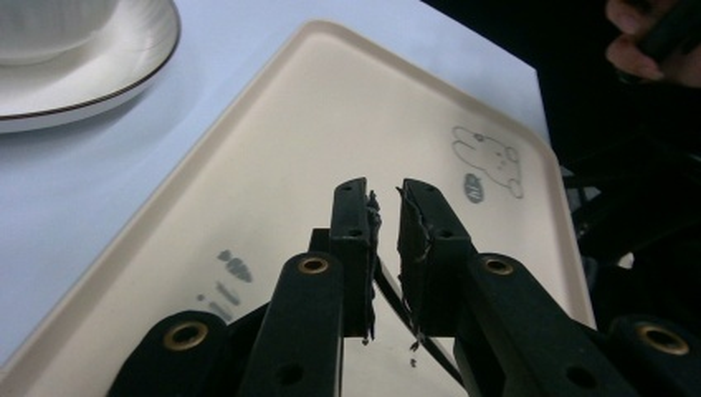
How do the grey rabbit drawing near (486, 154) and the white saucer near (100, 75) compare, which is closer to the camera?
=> The white saucer
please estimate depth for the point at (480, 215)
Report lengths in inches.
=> Approximately 10.5 inches
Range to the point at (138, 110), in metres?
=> Approximately 0.206 metres
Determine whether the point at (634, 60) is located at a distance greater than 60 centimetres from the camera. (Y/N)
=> N
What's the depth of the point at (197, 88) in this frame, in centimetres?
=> Approximately 23.4 centimetres
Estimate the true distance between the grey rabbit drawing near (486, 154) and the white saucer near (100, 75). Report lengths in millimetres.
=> Approximately 289 millimetres
